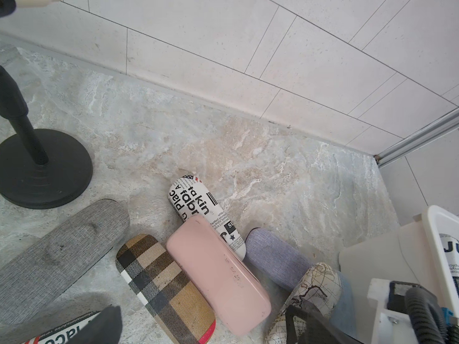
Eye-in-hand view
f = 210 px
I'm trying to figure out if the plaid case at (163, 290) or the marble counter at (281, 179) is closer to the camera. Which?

The plaid case.

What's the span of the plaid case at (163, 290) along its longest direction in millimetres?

156 mm.

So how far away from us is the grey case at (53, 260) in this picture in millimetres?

231 mm.

